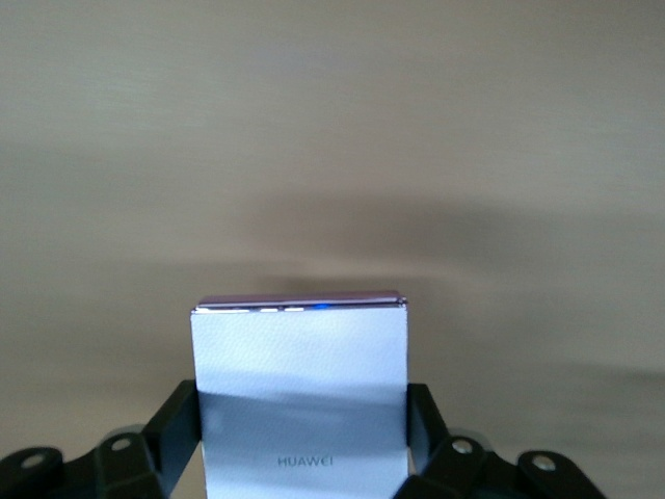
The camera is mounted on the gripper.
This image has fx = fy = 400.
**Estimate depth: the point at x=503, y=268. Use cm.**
21 centimeters

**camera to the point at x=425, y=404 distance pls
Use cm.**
13 centimeters

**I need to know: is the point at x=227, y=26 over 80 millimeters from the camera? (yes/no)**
Yes

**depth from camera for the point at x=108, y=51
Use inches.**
7 inches

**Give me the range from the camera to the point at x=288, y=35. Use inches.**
7 inches

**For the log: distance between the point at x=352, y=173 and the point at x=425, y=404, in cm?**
11 centimeters

